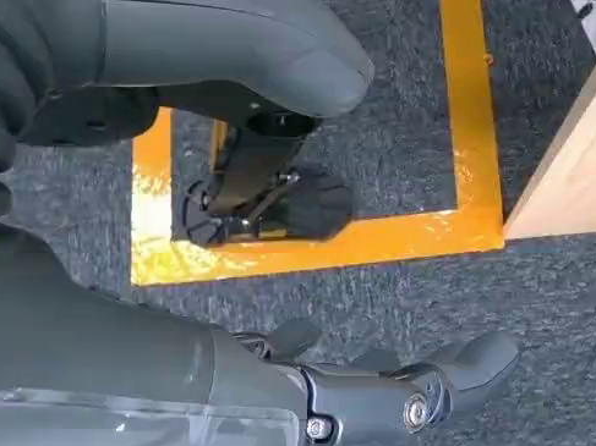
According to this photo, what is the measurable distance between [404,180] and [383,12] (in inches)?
10.81

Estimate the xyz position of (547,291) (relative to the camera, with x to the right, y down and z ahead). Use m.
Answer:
(0.330, 0.091, 0.662)

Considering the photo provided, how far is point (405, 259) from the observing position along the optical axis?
718mm

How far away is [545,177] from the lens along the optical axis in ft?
1.40

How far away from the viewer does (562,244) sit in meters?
0.67

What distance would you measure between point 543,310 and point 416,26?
1.512 feet

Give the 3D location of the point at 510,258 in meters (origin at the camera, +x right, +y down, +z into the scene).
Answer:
(0.287, 0.048, 0.682)

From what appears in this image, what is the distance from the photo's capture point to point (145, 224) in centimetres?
83.3

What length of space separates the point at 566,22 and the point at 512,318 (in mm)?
446

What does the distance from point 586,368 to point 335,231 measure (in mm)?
375

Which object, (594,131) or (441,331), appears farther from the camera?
(441,331)

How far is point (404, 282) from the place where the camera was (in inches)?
28.06

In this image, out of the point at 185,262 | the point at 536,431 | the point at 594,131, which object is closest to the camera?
the point at 594,131

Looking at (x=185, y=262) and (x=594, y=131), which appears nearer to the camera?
(x=594, y=131)

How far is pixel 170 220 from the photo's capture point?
32.41 inches

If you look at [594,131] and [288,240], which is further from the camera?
[288,240]

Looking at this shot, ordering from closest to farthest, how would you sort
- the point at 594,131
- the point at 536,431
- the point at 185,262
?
the point at 594,131 → the point at 536,431 → the point at 185,262

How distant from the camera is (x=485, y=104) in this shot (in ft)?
2.42

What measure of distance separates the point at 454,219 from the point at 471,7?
0.33 meters

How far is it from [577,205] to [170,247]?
1.842 ft

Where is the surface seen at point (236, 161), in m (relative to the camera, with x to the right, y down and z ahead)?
(-0.054, -0.056, 0.495)

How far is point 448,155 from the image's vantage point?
0.73 m

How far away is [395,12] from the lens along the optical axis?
2.633 feet
